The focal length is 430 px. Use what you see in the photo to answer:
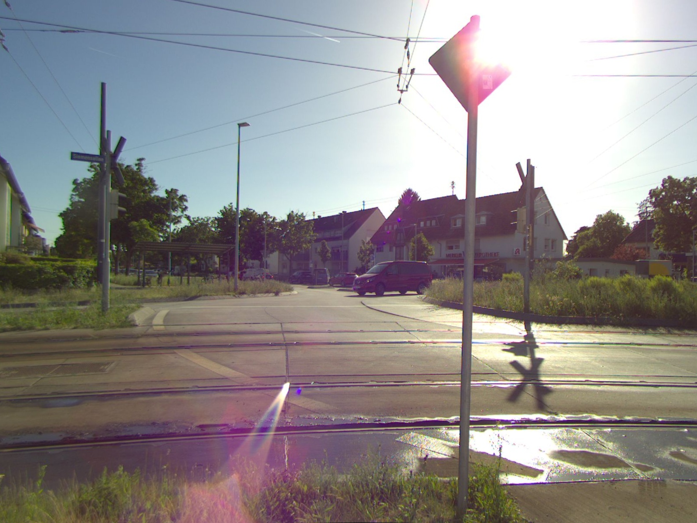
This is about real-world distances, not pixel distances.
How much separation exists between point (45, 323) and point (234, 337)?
454 centimetres

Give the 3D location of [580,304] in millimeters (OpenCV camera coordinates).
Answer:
(6756, 1198, 12155)

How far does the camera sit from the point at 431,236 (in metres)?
54.9

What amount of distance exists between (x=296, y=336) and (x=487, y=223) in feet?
141

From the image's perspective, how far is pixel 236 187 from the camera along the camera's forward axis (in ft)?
74.8

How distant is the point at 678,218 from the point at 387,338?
45.4m

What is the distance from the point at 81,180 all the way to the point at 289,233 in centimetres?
3071

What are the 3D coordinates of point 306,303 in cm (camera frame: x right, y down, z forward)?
(-141, 139, 1474)

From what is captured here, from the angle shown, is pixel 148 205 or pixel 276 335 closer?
pixel 276 335

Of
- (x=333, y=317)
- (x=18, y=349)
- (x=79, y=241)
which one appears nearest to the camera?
(x=18, y=349)

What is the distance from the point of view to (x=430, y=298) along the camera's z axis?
1520cm

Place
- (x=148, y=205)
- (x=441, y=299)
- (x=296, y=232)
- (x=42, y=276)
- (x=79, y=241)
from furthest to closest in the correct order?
(x=296, y=232)
(x=79, y=241)
(x=148, y=205)
(x=42, y=276)
(x=441, y=299)

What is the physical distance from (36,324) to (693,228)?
5281 centimetres

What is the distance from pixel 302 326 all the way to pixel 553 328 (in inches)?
236

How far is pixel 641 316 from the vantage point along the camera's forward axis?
11.3m

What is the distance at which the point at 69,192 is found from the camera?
51.2m

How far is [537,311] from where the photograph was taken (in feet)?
38.5

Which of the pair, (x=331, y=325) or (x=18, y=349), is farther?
(x=331, y=325)

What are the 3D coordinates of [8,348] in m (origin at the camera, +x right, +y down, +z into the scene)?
(-5.55, 1.37, 7.27)

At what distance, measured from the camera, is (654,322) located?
36.2 ft

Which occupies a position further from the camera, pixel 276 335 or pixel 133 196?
pixel 133 196

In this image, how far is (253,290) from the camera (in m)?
23.2

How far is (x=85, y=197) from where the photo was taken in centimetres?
4287
